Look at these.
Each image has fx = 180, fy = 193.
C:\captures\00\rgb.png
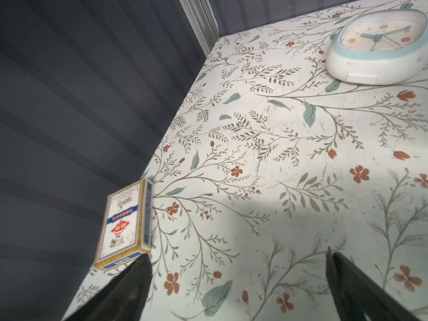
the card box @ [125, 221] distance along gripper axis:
10.4 centimeters
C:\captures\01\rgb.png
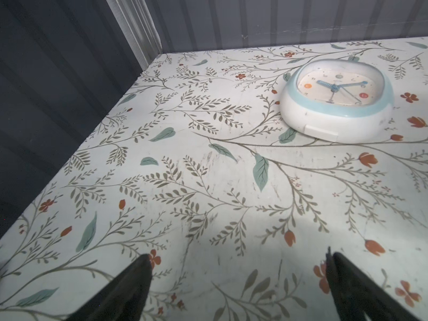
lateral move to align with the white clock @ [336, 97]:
9.8 centimeters to the right
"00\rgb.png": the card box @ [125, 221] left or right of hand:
left
